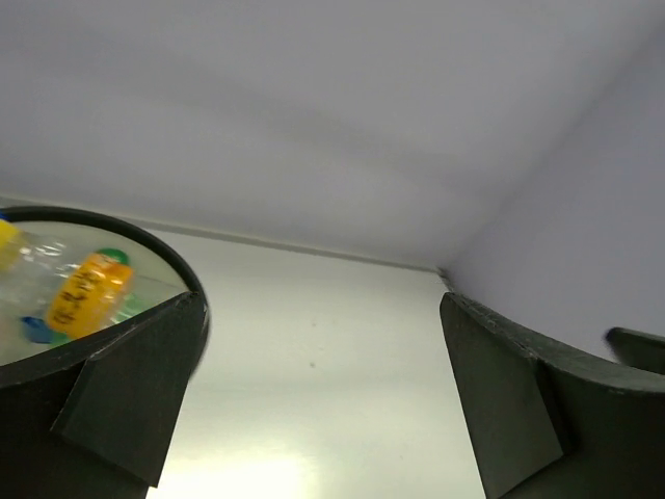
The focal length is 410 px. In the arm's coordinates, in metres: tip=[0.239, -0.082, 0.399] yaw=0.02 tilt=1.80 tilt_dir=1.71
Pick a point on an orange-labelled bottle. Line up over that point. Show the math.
Orange-labelled bottle: at (88, 294)
Spot straight below the gripper: below the picture
Gap right in the picture ≈ -0.099 m
Gap up in the picture ≈ 0.078 m
Picture right, in the arm's axes = (cos(yaw), sin(yaw)) = (cos(0.02), sin(0.02)) = (1.000, 0.020)
Picture up, in the arm's axes = (-sin(yaw), cos(yaw)) = (-0.020, 1.000)
Move = gap right · picture right + gap up · picture up = -0.099 · (1.000, 0.020) + 0.078 · (-0.020, 1.000) = (-0.101, 0.076) m
Target = tip + move = (0.239, -0.082) + (-0.101, 0.076) = (0.138, -0.006) m
Distance to move = √((-0.101)² + 0.076²) = 0.126 m
Lined up before the move (within 0.02 m)? 0.126 ≥ 0.02, so no
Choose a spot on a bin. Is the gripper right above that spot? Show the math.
Bin: at (157, 251)
Spot straight below the gripper: below the picture
Gap right in the picture ≈ -0.083 m
Gap up in the picture ≈ 0.181 m
Picture right, in the arm's axes = (cos(yaw), sin(yaw)) = (cos(0.02), sin(0.02)) = (1.000, 0.020)
Picture up, in the arm's axes = (-sin(yaw), cos(yaw)) = (-0.020, 1.000)
Move = gap right · picture right + gap up · picture up = -0.083 · (1.000, 0.020) + 0.181 · (-0.020, 1.000) = (-0.087, 0.179) m
Target = tip + move = (0.239, -0.082) + (-0.087, 0.179) = (0.152, 0.097) m
Distance to move = √((-0.087)² + 0.179²) = 0.199 m
Lined up (within 0.02 m)? 0.199 ≥ 0.02, so no
